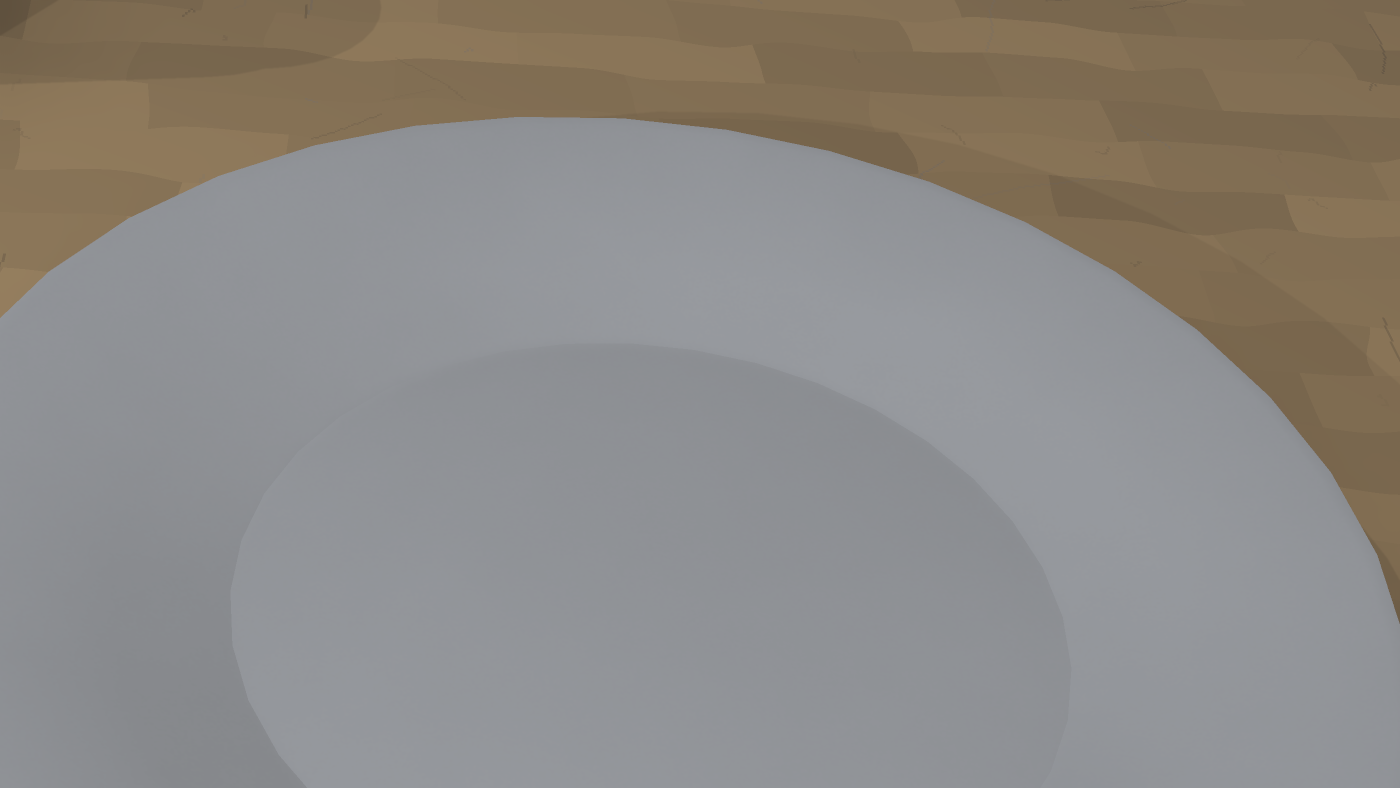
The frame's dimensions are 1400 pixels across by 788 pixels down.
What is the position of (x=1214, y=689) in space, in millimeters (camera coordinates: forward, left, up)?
(408, -88, -51)

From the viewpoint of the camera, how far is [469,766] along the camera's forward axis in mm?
383

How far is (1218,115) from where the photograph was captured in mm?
580

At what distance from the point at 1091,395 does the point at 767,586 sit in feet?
0.272

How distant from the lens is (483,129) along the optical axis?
494mm

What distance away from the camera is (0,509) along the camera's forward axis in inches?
15.58

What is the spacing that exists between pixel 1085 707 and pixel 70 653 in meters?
0.170

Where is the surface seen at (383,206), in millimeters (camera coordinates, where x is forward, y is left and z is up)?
(477, 63, 38)

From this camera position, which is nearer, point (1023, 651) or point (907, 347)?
point (1023, 651)

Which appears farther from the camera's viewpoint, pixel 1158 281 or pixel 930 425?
pixel 1158 281

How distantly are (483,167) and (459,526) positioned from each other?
0.309ft

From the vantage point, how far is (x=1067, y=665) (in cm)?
41.9

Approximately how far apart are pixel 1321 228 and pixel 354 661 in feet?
0.864

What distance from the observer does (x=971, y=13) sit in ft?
1.979

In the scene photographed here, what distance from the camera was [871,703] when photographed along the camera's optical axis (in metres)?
0.406

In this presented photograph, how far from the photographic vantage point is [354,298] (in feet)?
1.519

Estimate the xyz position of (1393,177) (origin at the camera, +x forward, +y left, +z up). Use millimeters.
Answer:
(568, -166, 52)

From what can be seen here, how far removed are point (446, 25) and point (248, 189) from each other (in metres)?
0.112

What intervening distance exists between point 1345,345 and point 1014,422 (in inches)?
3.68

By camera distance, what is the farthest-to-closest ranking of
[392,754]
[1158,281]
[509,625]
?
1. [1158,281]
2. [509,625]
3. [392,754]

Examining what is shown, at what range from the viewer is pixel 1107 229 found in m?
0.535

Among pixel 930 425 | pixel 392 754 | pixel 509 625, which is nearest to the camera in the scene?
pixel 392 754

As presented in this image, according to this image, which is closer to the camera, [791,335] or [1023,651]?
[1023,651]
